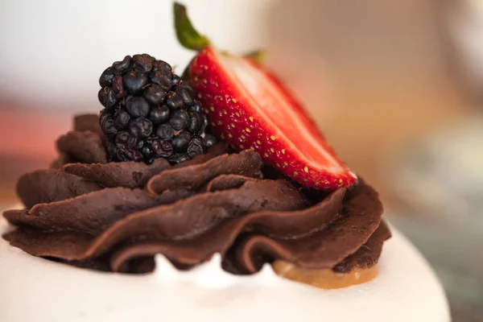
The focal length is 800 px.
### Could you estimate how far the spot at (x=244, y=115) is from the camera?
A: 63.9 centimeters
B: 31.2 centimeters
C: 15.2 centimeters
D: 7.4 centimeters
C

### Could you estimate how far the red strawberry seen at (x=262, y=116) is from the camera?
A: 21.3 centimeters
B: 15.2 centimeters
B

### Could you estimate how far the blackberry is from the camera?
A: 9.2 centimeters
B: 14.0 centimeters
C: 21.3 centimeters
B

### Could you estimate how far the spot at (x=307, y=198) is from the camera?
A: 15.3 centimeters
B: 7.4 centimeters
A

